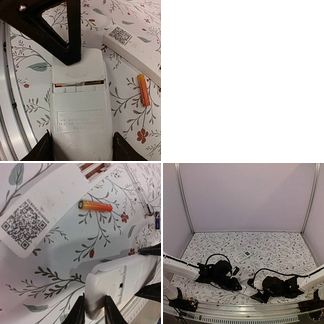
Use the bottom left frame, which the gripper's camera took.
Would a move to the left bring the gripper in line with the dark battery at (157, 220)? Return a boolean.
False
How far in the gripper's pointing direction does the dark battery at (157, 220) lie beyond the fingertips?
About 17.6 cm.
